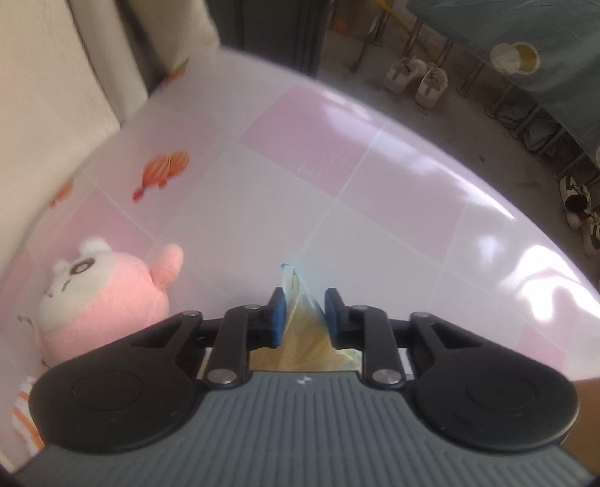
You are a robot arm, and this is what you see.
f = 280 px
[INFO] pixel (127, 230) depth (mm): 196
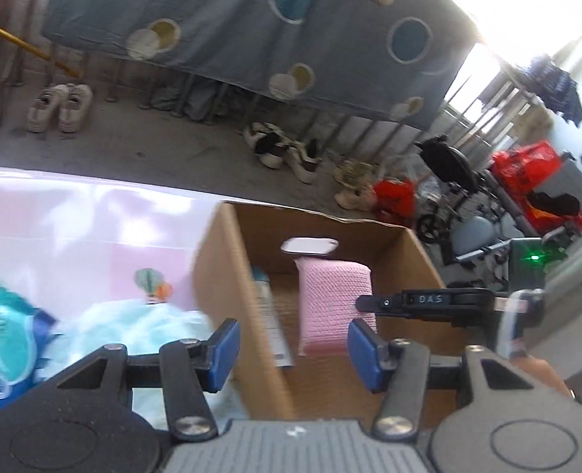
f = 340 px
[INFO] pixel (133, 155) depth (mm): 1102
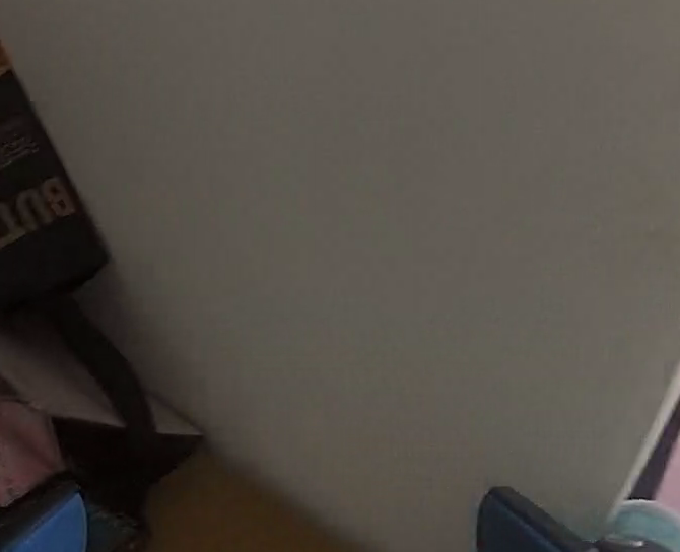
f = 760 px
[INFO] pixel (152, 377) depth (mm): 418
